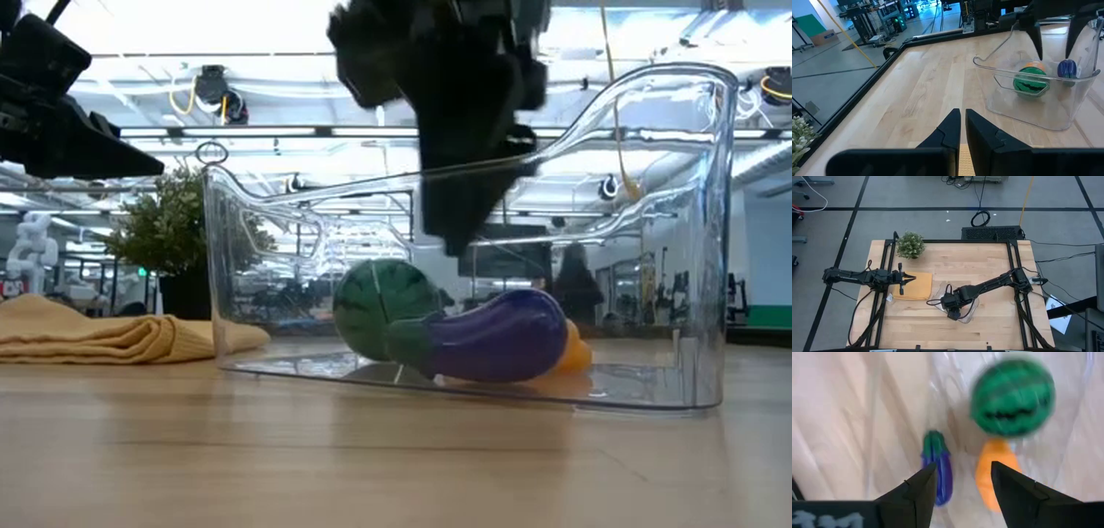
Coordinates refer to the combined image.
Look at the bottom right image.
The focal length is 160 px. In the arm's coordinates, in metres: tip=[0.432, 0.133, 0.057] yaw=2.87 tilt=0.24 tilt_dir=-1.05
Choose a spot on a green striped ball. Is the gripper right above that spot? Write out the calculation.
Green striped ball: at (1012, 397)
Going straight down, the gripper lands at: (968, 448)
Gap right in the image ≈ 0.029 m
Gap up in the image ≈ 0.048 m
Image right, in the arm's axes = (cos(yaw), sin(yaw)) = (cos(2.87), sin(2.87)) = (-0.963, 0.268)
Image up, in the arm's axes = (-sin(yaw), cos(yaw)) = (-0.268, -0.963)
Move = gap right · image right + gap up · image up = 0.029 · (-0.963, 0.268) + 0.048 · (-0.268, -0.963) = (-0.041, -0.038) m
Goal = tip + move = (0.432, 0.133) + (-0.041, -0.038) = (0.391, 0.095) m
Length of the move = √((-0.041)² + (-0.038)²) = 0.056 m
Lined up (within 0.02 m)? 0.056 ≥ 0.02, so no
